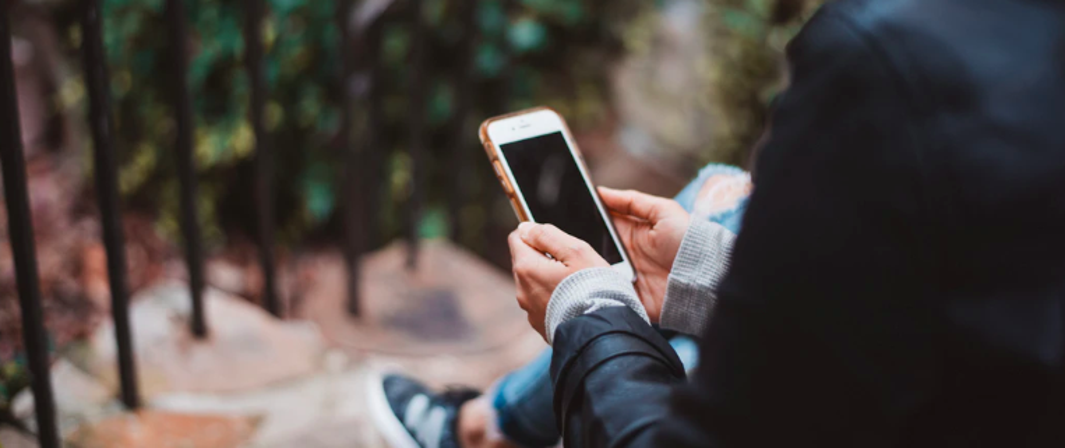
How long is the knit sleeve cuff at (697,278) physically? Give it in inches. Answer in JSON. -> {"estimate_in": 3.0}
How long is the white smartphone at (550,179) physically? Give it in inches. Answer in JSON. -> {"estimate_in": 6.0}
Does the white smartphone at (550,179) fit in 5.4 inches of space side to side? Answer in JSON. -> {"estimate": true}
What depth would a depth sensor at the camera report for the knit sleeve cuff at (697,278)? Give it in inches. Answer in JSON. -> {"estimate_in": 37.3}
